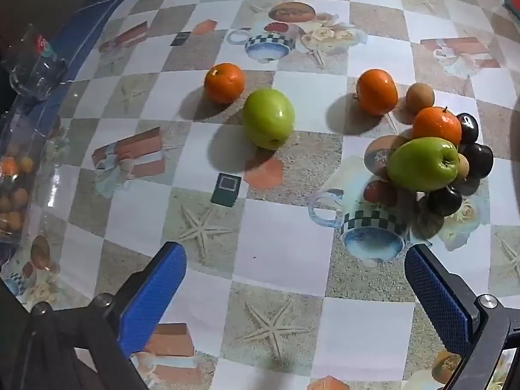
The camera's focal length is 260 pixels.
To group a napkin with the small tan fruit at pixel <421, 95>, which side of the photo, left or right, should it be placed on? Answer in JSON.

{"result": "right"}

To move the view from the green apple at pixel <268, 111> over to the small tan fruit at pixel <421, 95>, should the frame pan left or right? Answer in JSON.

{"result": "right"}

Printed on a clear overhead transparency and flipped over, which side of the green apple would the orange at pixel <378, 93> show up on, left or right? Answer in JSON.

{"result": "left"}

